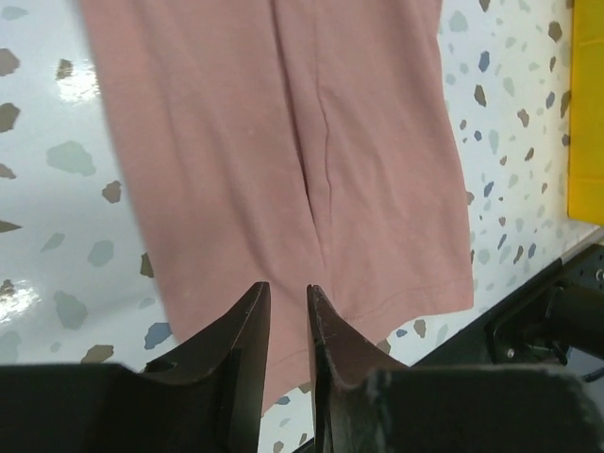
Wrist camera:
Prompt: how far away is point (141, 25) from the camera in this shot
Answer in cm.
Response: Approximately 17.1 centimetres.

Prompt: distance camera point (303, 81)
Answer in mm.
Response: Approximately 216 millimetres.

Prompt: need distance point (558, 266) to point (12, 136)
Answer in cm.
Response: Approximately 47.5 centimetres.

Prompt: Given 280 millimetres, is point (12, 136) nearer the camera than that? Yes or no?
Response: Yes.

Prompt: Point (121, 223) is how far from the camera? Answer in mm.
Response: Approximately 186 millimetres.

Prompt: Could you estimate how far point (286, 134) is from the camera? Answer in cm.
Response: Approximately 21.8 centimetres.

